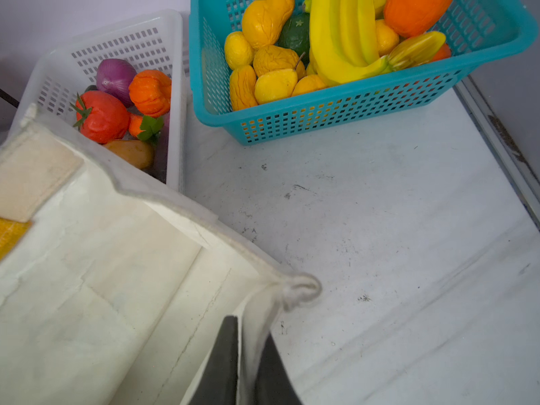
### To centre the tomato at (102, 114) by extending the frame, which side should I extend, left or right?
left

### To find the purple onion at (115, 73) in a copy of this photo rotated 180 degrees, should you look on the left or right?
right

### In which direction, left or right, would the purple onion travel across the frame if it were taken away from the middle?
left

